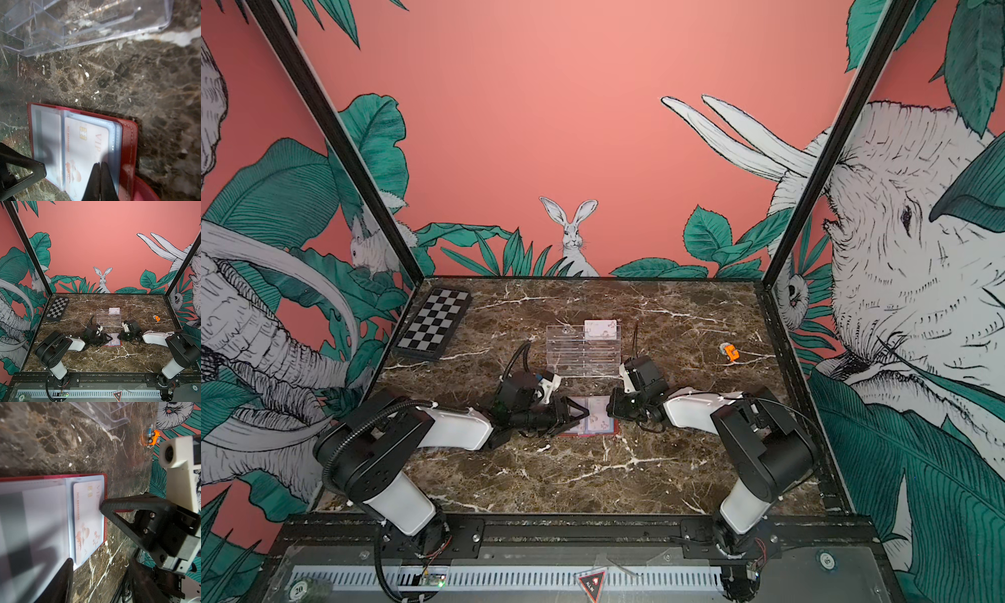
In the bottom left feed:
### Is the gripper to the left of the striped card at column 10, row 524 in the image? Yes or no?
No.

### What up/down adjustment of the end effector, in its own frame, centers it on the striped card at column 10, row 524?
Moving 4.6 cm up aligns it.

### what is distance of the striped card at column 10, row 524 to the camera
It's roughly 6.7 cm from the lens.

